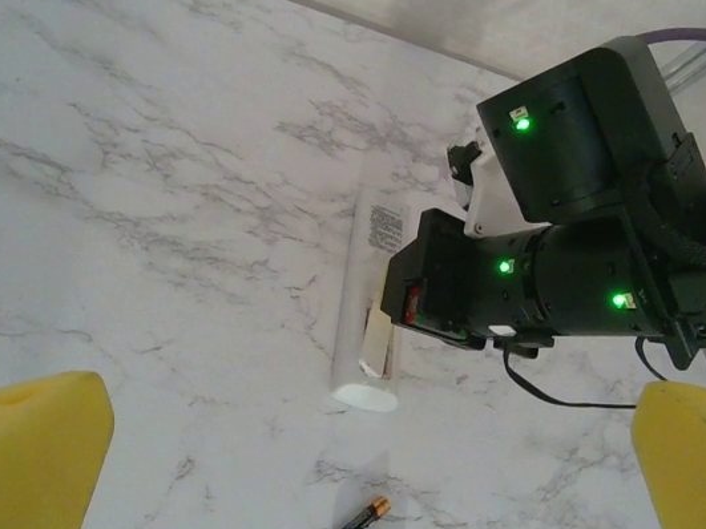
Checking: how far is the batteries located at x=363, y=524 from my camera right now?
approx. 329mm
Could you check if the spot at x=669, y=149 is closer to the camera than 130mm?
no
distance from camera to the spot at x=266, y=5?
approx. 499mm
What's the camera depth reading for the spot at x=593, y=500?
approx. 446mm
camera distance: the spot at x=185, y=80 less than the spot at x=145, y=525?
no
